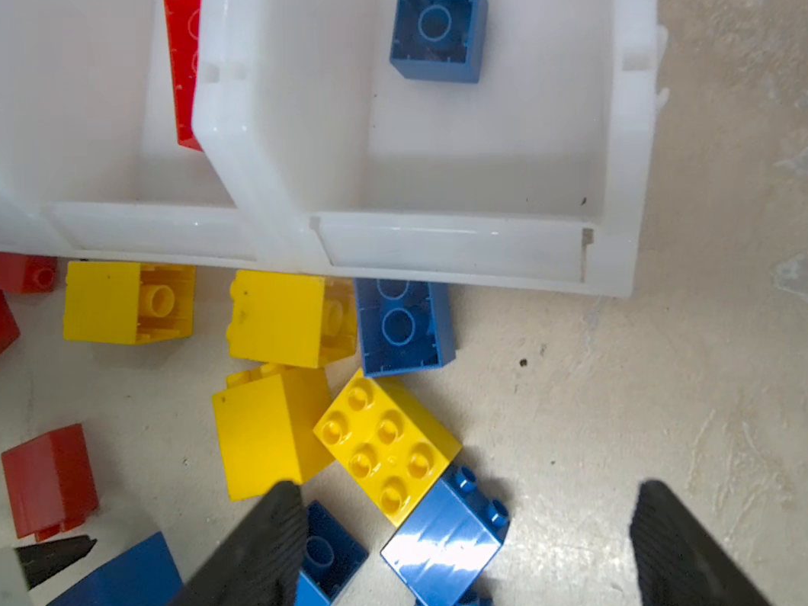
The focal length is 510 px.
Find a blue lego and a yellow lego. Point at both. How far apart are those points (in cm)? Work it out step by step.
Blue lego: at (439, 32), depth ≈ 20.1 cm
Yellow lego: at (378, 429), depth ≈ 19.4 cm
Gap across the image ≈ 14.4 cm
Depth gap = 20.1 - 19.4 = 0.7 cm
Total distance = √(gap across the image² + depth gap²) = √(14.4² + 0.7²) = 14.4 cm
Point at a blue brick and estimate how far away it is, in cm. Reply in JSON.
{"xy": [408, 343], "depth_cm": 20.1}
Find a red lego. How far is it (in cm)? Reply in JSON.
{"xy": [47, 467], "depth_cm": 24.0}
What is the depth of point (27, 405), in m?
0.27
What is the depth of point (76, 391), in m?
0.26
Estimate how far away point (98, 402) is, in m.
0.25
